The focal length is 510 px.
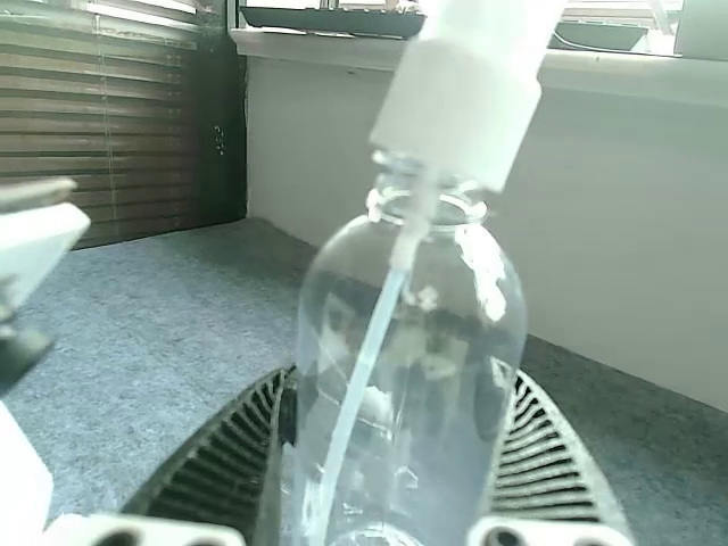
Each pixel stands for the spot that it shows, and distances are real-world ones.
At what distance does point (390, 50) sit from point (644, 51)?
0.25m

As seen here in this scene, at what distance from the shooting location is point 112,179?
0.66 metres

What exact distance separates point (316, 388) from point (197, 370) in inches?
13.86

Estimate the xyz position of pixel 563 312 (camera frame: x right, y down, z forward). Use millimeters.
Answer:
(183, 38, 502)

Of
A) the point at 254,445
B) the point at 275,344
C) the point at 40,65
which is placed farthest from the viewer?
the point at 40,65

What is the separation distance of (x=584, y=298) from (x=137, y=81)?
588 millimetres

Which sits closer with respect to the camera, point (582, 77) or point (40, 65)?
point (582, 77)

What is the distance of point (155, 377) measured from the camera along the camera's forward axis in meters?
0.41

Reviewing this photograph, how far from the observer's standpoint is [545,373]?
46.1 cm

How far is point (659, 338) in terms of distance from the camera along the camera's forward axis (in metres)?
0.45

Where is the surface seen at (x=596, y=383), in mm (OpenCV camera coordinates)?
(194, 97, 454)

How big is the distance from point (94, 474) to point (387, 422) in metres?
0.29

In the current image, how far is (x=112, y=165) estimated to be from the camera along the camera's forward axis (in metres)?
0.66

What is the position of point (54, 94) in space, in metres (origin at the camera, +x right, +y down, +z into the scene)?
(-0.369, -0.204, 0.588)

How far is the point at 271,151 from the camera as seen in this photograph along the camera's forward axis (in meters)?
0.74

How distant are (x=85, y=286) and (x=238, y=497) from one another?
1.806 feet

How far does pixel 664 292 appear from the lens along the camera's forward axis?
437 mm

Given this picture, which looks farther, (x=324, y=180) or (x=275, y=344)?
(x=324, y=180)

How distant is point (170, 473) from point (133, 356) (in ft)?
1.29

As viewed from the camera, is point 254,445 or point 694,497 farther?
point 694,497

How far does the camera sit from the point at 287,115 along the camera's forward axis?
702 millimetres

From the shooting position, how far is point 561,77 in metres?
0.44

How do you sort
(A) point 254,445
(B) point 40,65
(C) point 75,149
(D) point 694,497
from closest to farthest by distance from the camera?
(A) point 254,445 < (D) point 694,497 < (B) point 40,65 < (C) point 75,149
